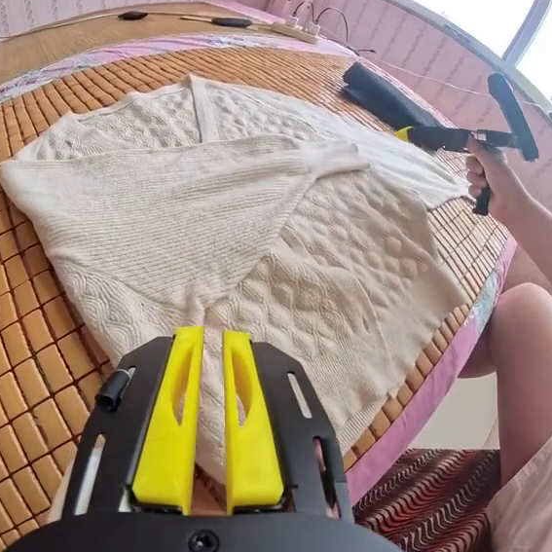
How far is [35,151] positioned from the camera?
0.887 feet

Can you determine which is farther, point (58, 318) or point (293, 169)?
point (293, 169)

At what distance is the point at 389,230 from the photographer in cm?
35.7

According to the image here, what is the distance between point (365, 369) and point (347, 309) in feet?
0.20

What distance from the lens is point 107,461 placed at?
5.0 cm

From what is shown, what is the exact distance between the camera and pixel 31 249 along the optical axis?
21.1 cm

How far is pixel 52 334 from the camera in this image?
0.18 m

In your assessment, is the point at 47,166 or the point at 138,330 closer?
the point at 138,330

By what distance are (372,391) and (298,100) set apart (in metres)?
0.53

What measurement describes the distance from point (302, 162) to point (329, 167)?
0.138 ft

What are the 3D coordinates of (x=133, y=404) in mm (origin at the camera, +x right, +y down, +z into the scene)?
(-42, 38, 68)

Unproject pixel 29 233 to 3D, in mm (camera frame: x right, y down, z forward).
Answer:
(-261, -61, 219)

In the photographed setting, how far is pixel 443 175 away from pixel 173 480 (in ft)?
2.41

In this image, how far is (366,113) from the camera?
0.61 m

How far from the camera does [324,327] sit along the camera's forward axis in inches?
10.08

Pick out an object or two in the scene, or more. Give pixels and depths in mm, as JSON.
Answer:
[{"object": "striped rug", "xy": [425, 494], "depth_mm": 368}, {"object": "beige cardigan", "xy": [250, 240], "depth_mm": 278}]

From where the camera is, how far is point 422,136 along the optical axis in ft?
1.99

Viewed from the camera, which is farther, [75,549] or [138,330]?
[138,330]
